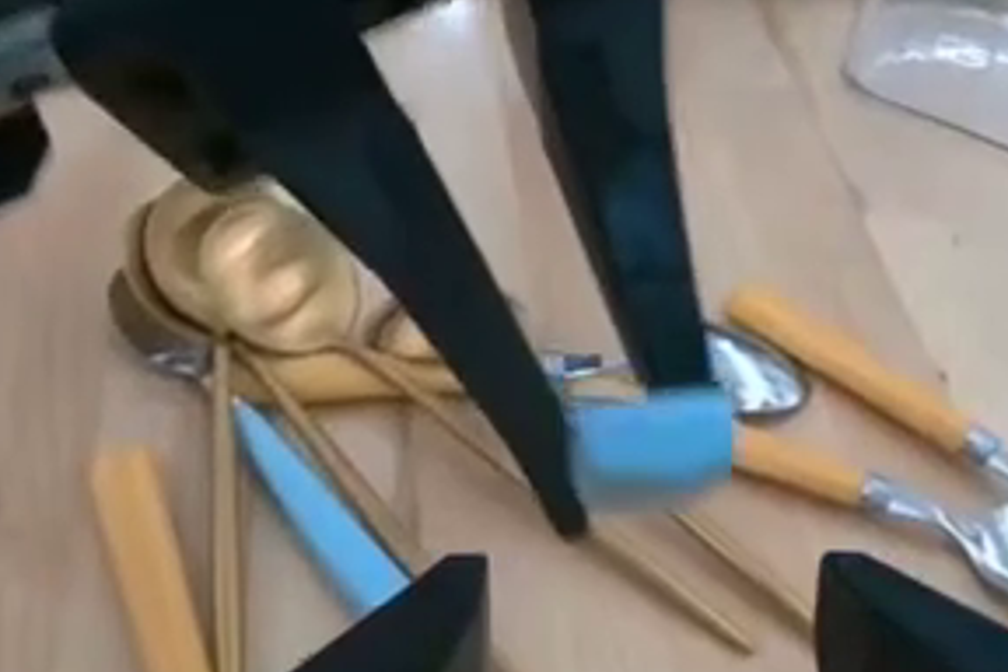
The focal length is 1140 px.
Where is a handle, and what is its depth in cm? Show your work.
Pixel: (820, 344)
Edges: (734, 296), (971, 438)
Span in pixels = √((971 − 734)² + (438 − 296)²) = 276 px
True span ≈ 9.3 cm
Depth = focal length × true span / span in pixels = 1140 × 9.3 / 276 = 38.4 cm
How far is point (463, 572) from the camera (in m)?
0.099
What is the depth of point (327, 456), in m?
0.329
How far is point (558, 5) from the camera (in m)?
0.131
